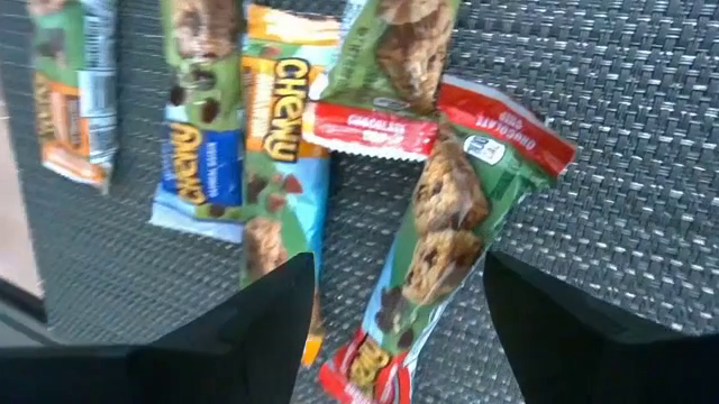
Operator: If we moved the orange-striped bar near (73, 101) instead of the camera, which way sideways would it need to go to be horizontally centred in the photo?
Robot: Right
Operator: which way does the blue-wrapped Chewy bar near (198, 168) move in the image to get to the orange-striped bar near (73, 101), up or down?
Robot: Up
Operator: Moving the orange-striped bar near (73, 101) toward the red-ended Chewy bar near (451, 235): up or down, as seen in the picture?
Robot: Down
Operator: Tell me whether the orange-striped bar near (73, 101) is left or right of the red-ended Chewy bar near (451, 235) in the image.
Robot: Left
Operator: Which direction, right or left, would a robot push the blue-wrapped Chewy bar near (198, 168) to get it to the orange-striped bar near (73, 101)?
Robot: Left
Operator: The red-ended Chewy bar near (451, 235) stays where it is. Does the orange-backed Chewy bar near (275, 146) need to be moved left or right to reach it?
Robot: Right
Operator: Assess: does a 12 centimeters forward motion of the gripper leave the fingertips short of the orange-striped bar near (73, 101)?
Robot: No
